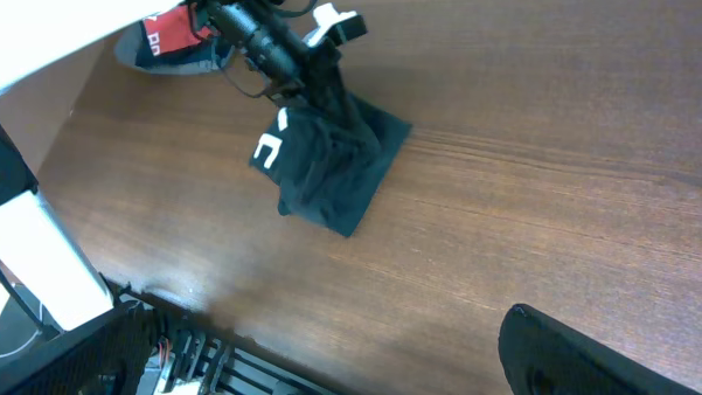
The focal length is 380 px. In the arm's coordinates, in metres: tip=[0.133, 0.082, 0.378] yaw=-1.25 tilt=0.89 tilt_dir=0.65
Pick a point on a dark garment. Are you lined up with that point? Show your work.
Dark garment: at (326, 172)
Going straight down, the gripper lands at: (454, 339)
Error right in the picture ≈ -0.146 m
Error up in the picture ≈ 0.220 m
Picture right, in the arm's axes = (cos(yaw), sin(yaw)) = (cos(-1.25), sin(-1.25)) = (0.315, -0.949)
Picture up, in the arm's axes = (-sin(yaw), cos(yaw)) = (0.949, 0.315)
Move = error right × picture right + error up × picture up = -0.146 × (0.315, -0.949) + 0.220 × (0.949, 0.315) = (0.163, 0.208) m
Goal = tip + move = (0.133, 0.082) + (0.163, 0.208) = (0.296, 0.290) m
Length of the move = √(0.163² + 0.208²) = 0.264 m
Lined up (within 0.02 m)? 0.264 ≥ 0.02, so no
